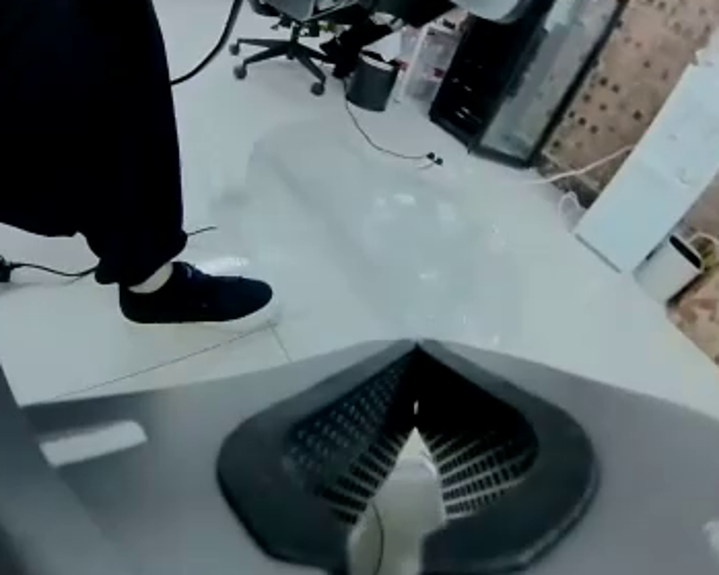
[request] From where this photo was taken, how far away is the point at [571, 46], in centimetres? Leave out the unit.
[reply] 89.3
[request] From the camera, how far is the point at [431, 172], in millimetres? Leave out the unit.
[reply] 1133
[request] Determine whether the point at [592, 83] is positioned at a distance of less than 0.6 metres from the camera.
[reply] Nope.
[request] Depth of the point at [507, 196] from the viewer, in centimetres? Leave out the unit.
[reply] 117.3
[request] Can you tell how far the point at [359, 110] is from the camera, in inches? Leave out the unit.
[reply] 52.4
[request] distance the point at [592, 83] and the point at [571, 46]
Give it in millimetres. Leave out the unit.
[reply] 259
